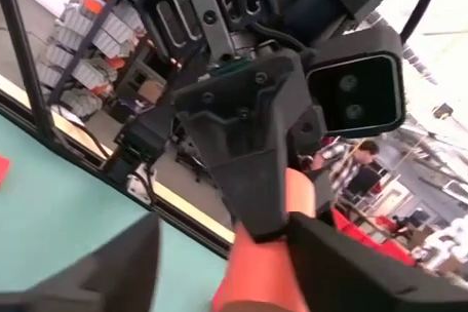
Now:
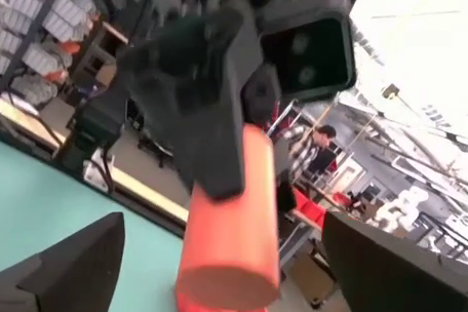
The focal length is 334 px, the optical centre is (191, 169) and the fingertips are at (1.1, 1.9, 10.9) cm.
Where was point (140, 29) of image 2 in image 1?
[193, 60]
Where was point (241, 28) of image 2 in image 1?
[291, 75]
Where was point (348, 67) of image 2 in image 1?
[397, 106]
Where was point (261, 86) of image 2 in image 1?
[307, 122]
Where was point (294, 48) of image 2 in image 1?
[341, 85]
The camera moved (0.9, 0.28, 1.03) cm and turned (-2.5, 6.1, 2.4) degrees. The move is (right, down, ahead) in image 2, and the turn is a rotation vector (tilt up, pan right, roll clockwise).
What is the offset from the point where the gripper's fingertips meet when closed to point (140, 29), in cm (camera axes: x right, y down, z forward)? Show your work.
Match in image 1: (193, 60)
Lens distortion: small
With the camera's turn undone = (193, 60) rotated by (2.5, -6.1, -2.4) degrees = (152, 44)
Disparity in y = 44 - 29 = 15 px
Pixels from centre = 44 - 169 = -125 px
Depth = (focal length * move down - pixels from centre * move ahead) / disparity = (334 * 0.28 - (-125) * 1.03) / 15 = (93.52 - (-128.75)) / 15 = 222.27 / 15 = 14.8 cm
Right of the camera = (x - centre x) * depth / focal length = (140 - 191) * 14.8 / 334 = -2.3 cm
Down from the camera = (y - centre y) * depth / focal length = (29 - 169) * 14.8 / 334 = -6.2 cm
From the fingertips = (right, down, depth) - fingertips = (-2.3, -6.2, 14.8) - (1.1, 1.9, 10.9) = (-3.4, -8.1, 3.9) cm
Is that point where the fingertips would close? no
